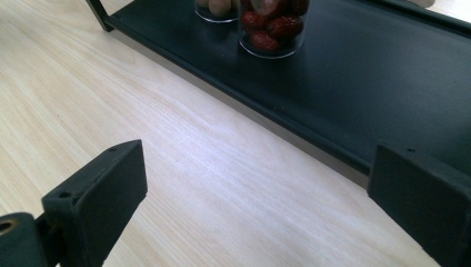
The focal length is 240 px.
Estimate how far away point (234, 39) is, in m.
0.243
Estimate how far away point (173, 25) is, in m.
0.258
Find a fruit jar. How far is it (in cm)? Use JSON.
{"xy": [272, 19], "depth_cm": 20.4}
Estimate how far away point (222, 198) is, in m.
0.171
